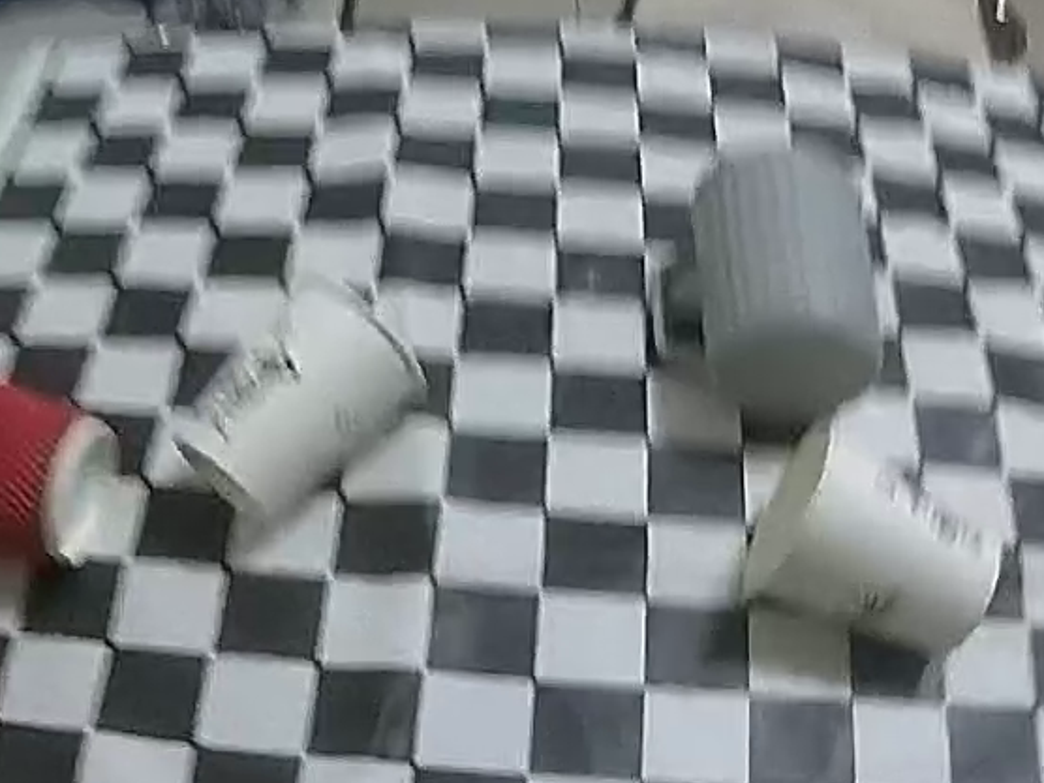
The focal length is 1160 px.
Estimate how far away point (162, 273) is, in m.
0.574
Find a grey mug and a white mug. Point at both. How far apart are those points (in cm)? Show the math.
Grey mug: pixel (772, 301), depth ~ 45.9 cm
White mug: pixel (335, 378), depth ~ 46.8 cm
Offset in the image plane ~ 18.5 cm
Depth offset = 46.8 - 45.9 = 0.9 cm
Distance = sqrt(offset in the image plane**2 + depth offset**2) = sqrt(18.5**2 + 0.9**2) = 18.5 cm
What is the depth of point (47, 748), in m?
0.458
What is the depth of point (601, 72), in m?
0.635
